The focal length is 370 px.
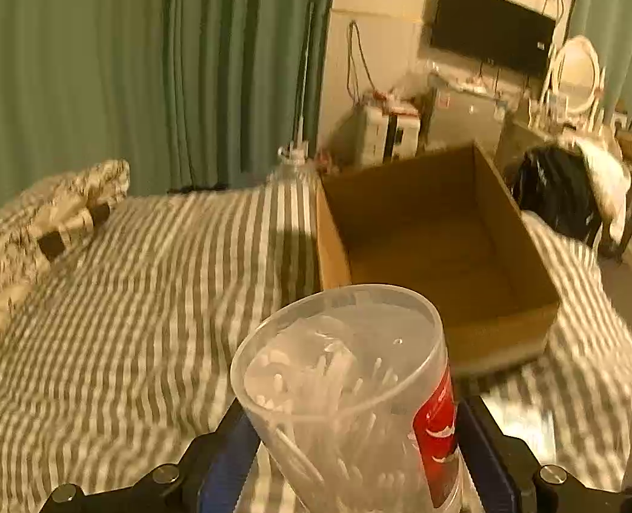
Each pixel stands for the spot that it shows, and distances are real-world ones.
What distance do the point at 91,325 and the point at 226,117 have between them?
1.91 metres

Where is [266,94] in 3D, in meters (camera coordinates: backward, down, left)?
(-2.034, -0.953, 0.307)

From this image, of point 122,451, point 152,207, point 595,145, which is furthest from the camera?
point 595,145

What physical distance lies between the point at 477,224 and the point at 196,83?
204.0 centimetres

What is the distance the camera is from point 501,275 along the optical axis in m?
0.37

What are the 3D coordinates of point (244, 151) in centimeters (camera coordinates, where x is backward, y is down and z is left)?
(-219.2, -64.4, 44.2)

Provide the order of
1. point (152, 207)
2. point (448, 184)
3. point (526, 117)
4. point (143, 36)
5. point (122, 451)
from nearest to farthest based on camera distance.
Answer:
point (122, 451) → point (448, 184) → point (152, 207) → point (143, 36) → point (526, 117)

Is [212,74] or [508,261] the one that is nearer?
[508,261]

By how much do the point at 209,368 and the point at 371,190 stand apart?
0.25 meters

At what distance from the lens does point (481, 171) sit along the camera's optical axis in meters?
0.36

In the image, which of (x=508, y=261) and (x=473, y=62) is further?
(x=473, y=62)

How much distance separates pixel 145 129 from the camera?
178.0 centimetres

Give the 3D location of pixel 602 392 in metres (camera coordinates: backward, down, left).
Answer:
(-0.236, 0.111, -0.248)

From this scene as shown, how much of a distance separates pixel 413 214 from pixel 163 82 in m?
2.02

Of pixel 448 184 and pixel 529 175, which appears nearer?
pixel 448 184

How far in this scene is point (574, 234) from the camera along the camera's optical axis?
1058mm

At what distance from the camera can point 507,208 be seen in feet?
1.03

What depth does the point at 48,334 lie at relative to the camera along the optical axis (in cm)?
39.6

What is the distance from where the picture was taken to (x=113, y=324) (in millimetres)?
401

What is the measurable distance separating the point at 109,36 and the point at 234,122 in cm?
99.1

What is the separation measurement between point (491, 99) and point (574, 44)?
2.709 feet

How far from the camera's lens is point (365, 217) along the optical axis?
0.44 m

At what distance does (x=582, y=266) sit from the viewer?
37.7 centimetres
